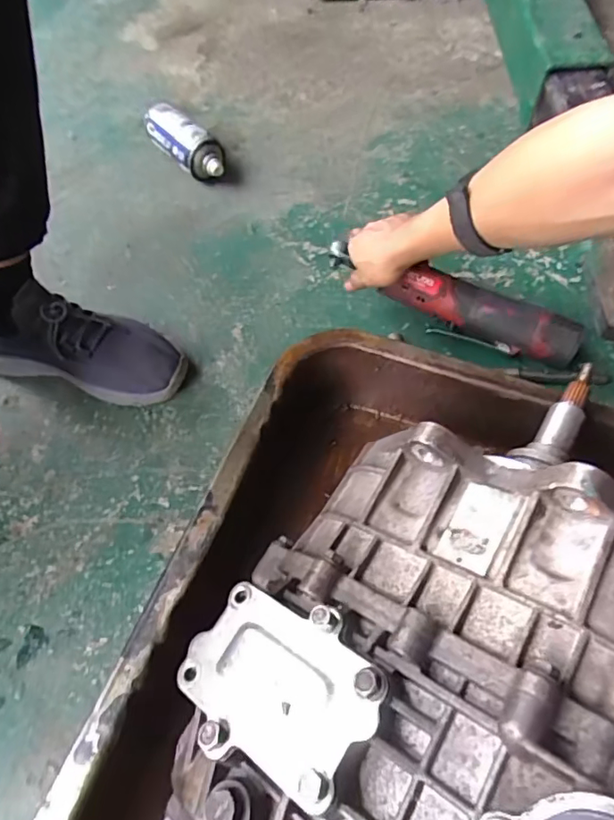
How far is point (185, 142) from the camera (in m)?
0.764
